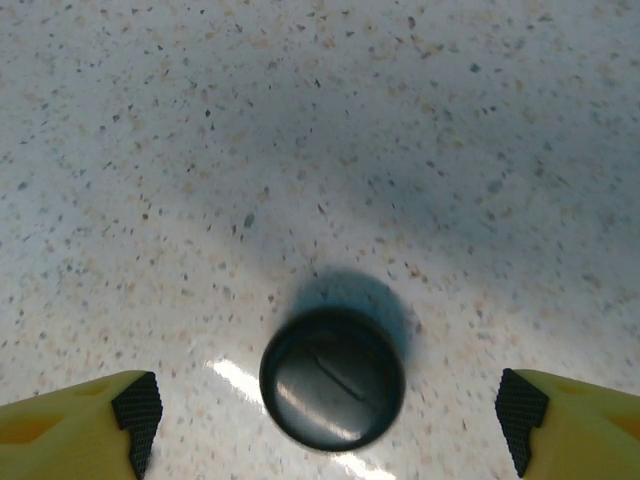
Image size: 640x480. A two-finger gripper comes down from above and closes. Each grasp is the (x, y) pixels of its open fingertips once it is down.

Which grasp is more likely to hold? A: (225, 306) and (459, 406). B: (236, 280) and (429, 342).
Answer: A

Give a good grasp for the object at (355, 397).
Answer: [[240, 340], [432, 398]]

